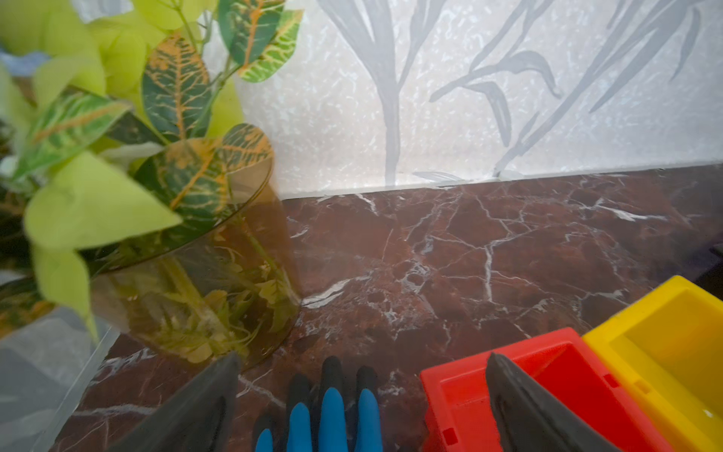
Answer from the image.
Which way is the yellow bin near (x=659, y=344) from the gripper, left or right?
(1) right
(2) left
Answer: 1
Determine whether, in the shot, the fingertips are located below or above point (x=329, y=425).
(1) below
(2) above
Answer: 2
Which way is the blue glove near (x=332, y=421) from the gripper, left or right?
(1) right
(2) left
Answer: 2
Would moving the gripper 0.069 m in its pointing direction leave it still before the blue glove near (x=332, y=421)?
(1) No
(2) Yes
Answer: 1
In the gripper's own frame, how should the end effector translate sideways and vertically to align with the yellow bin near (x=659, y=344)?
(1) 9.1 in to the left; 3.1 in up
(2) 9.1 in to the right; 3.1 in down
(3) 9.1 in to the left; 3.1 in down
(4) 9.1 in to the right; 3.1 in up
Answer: 2
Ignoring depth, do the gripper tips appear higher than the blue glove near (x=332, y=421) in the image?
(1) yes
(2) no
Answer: 1
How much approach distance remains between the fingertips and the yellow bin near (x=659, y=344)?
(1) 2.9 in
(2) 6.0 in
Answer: 1
